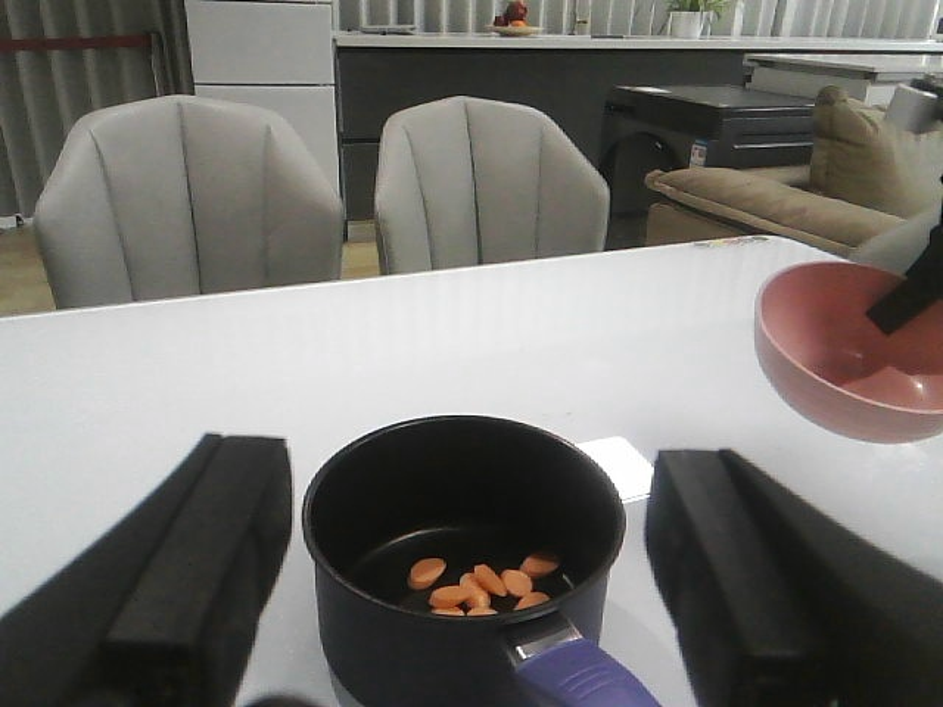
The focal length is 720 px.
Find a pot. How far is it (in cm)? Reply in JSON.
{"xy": [463, 489], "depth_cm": 47.0}
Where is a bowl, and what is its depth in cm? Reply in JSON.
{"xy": [870, 383], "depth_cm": 45.7}
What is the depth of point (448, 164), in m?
1.336
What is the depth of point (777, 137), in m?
1.872
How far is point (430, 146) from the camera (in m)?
1.315
